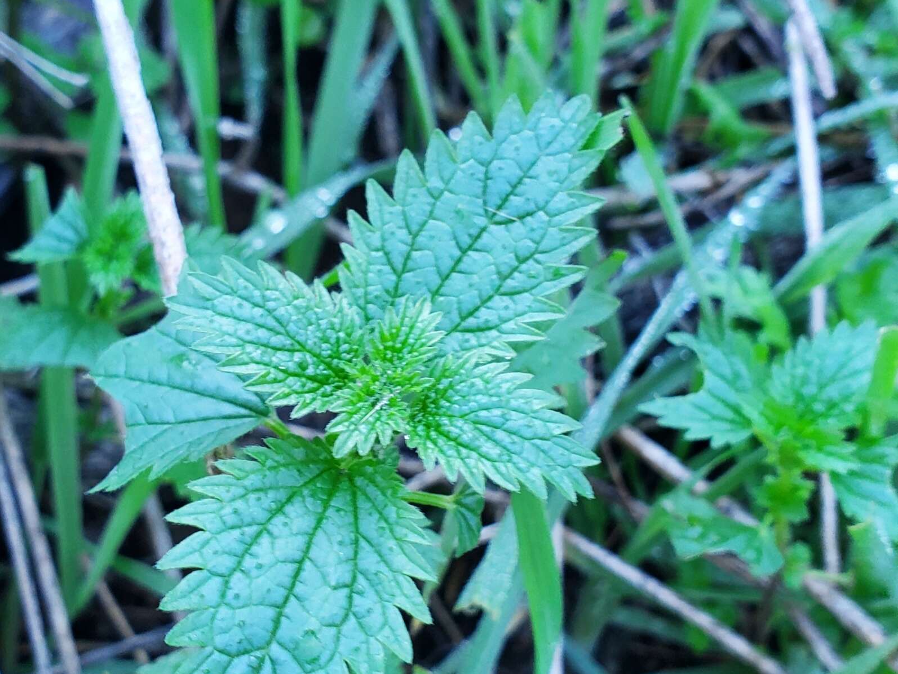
From the lens, the pale dried stick located at <813, 236> is about 232 mm away.
The image puts the green grass blade located at <59, 408> at a depth of 216 mm.
The depth of the stinging nettle plant located at <381, 385> is 166 mm.
Judging by eye, point <365, 242> is 174 mm from the camera.
Point <499, 172> sits 174 mm from the camera.
The real-world distance between the green grass blade located at <59, 408> and the pale dried stick located at <813, 236> is approximately 121 mm.
